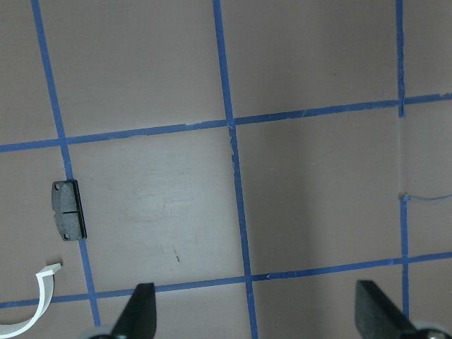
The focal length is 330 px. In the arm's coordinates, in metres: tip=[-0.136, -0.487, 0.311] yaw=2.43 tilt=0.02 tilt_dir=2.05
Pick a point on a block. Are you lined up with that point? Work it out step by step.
Block: at (69, 210)
Spot straight below the gripper: (234, 184)
Gap right in the image ≈ -0.238 m
Gap up in the image ≈ -0.031 m
Image right, in the arm's axes = (cos(yaw), sin(yaw)) = (cos(2.43), sin(2.43)) = (-0.757, 0.653)
Image up, in the arm's axes = (-sin(yaw), cos(yaw)) = (-0.653, -0.757)
Move = gap right × image right + gap up × image up = -0.238 × (-0.757, 0.653) + (-0.031) × (-0.653, -0.757) = (0.200, -0.132) m
Goal = tip + move = (-0.136, -0.487) + (0.200, -0.132) = (0.064, -0.619) m
Distance to move = √(0.200² + (-0.132)²) = 0.240 m
Lined up (within 0.02 m)? 0.240 ≥ 0.02, so no
